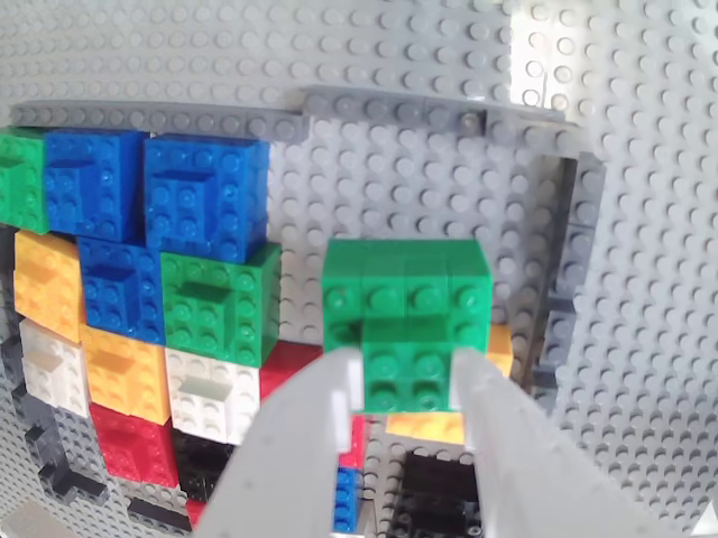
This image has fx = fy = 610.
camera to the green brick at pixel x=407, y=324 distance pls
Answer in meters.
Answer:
0.111 meters
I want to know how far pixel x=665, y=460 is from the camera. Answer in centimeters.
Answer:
17.9 centimeters
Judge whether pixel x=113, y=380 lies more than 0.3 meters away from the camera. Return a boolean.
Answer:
false
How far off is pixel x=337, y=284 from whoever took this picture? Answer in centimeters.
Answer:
11.2 centimeters
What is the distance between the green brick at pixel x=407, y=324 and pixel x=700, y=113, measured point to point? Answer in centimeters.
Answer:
10.1 centimeters
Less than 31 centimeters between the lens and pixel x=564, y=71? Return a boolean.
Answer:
true
